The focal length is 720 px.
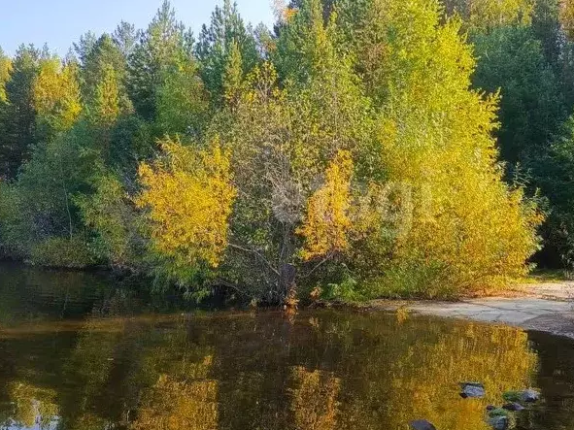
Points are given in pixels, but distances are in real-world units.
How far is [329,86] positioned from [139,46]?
32.5 metres

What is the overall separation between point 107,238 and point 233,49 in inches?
492

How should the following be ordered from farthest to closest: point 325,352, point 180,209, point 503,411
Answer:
point 180,209 > point 325,352 > point 503,411

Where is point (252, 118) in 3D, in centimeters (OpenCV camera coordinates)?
(-128, -359, 2705)

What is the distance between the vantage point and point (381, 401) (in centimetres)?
1305

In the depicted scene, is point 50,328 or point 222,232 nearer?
point 50,328

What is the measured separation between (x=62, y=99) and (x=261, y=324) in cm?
4833

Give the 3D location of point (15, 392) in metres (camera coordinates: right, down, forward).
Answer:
(-4.87, 3.20, 13.57)

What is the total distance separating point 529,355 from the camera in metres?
17.0

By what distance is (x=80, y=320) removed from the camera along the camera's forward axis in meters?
23.0

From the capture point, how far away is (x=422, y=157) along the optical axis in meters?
25.6

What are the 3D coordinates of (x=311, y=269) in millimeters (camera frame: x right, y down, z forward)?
(882, 1927, 25662)

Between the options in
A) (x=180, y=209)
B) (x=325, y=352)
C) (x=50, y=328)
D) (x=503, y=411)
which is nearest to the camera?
(x=503, y=411)

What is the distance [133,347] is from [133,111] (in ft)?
113

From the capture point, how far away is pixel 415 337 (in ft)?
64.6

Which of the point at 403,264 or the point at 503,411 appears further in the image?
the point at 403,264

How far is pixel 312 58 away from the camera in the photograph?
35.3 m

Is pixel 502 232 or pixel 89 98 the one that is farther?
pixel 89 98

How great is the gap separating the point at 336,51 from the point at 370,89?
2.59 m

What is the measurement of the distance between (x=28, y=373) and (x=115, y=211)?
2056cm

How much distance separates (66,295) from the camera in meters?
30.1

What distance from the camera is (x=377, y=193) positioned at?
25.1 metres

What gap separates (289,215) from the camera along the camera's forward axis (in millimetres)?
24317
